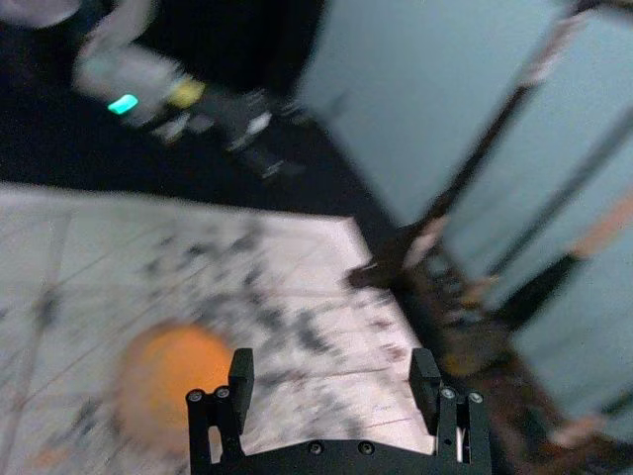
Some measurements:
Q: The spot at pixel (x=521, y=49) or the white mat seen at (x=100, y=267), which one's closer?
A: white mat seen at (x=100, y=267)
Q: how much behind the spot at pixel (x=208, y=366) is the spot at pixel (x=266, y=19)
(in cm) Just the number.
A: 55.3
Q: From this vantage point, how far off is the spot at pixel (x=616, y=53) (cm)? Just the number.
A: 37.3
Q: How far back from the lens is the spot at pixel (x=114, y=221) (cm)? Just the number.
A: 40.6
